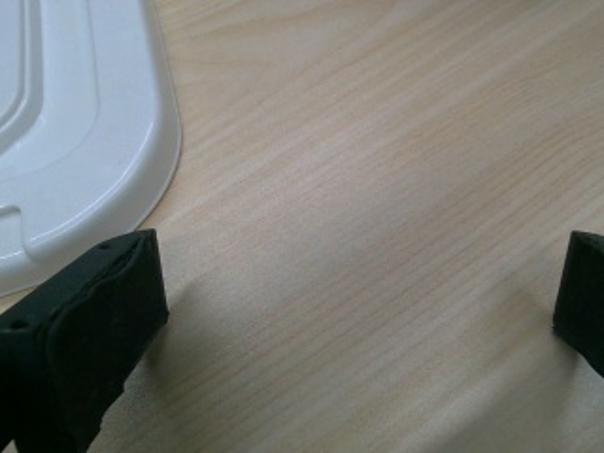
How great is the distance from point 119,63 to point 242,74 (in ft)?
0.118

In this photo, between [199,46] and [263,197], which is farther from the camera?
[199,46]

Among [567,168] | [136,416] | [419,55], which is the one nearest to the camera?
[136,416]

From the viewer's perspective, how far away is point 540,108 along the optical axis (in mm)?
123

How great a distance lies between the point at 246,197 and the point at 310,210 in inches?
0.72

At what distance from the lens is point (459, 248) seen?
10.5 centimetres

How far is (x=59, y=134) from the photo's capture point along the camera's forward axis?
0.116 m

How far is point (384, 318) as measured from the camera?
0.321 ft

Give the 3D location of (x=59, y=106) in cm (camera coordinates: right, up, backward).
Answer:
(-6.9, 3.4, -12.1)

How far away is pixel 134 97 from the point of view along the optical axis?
4.53 inches

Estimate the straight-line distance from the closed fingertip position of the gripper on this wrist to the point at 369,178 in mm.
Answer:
21

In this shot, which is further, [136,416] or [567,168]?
[567,168]

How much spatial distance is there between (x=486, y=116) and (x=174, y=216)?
0.096 metres

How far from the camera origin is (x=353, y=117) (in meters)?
0.124

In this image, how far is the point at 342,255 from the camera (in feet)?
0.345

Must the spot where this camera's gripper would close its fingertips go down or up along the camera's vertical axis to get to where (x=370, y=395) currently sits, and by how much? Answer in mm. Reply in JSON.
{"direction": "down", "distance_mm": 30}

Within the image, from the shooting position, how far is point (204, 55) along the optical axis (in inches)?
5.45

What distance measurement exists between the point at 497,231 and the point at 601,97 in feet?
0.205

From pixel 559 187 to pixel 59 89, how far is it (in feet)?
0.482

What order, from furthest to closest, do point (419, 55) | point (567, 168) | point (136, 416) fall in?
point (419, 55) → point (567, 168) → point (136, 416)

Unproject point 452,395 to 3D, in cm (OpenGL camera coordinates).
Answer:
(3.4, -3.8, -9.0)

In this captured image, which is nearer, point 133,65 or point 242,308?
point 242,308

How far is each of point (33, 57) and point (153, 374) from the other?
0.339ft

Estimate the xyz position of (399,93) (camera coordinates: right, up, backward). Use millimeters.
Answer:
(31, 42, -128)

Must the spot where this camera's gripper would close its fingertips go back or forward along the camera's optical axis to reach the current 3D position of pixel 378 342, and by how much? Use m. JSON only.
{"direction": "back", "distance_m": 0.017}

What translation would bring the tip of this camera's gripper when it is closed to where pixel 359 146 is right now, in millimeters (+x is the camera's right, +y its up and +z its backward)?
(2, 31, -7)

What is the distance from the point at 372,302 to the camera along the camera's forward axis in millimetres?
100
